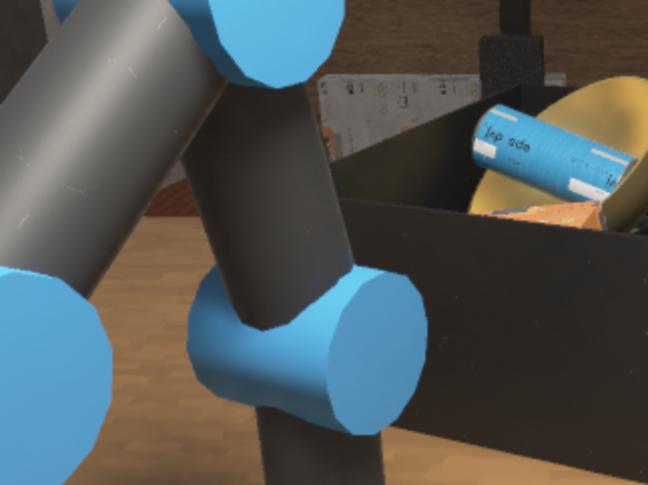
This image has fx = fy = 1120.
Question: Which is nearer to the camera, would you say: point (115, 285) or the can seen at (546, 157)?
Answer: It's the can seen at (546, 157).

Question: Who's farther from the camera here, point (283, 395) or point (181, 71)?
Answer: Point (283, 395) sits farther back.

Question: Judging from the image, how far is the can seen at (546, 157) from point (71, 267)? I need it in millimetres. No need to be exact.
Answer: 541 millimeters

